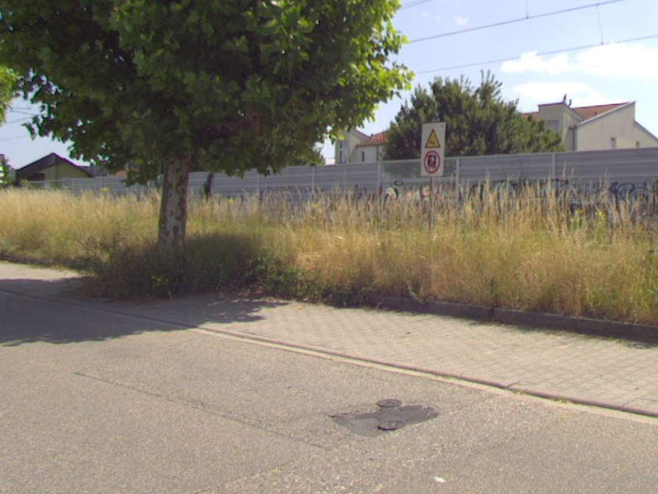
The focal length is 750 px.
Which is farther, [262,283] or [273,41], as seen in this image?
[262,283]

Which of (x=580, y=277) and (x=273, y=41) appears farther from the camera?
(x=273, y=41)

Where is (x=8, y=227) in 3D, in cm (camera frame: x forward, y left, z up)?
(2214, 890, 57)

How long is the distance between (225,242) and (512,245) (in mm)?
6364

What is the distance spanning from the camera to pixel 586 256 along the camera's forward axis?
8777mm

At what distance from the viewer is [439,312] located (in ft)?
32.1

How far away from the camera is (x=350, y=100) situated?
10.7 meters

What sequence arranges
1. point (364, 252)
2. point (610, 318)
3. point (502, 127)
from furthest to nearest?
point (502, 127)
point (364, 252)
point (610, 318)

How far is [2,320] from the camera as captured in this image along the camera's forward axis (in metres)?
10.6

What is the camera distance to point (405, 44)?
12.1m

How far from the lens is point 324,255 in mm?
12430

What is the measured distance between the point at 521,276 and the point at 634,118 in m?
52.3

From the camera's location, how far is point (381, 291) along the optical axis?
1062cm

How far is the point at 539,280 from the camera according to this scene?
8.97 meters

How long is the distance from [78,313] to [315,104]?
4.40m

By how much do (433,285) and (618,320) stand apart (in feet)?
8.85

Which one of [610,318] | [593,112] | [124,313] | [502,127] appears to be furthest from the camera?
[593,112]

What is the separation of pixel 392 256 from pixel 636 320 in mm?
4140

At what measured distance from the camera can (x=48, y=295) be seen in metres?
13.3

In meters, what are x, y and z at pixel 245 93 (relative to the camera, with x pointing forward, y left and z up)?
(10.15, 1.11, 2.01)

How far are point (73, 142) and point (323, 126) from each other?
15.7ft

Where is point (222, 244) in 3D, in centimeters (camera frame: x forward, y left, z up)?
(1462, 199, 5)

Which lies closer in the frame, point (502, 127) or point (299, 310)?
point (299, 310)
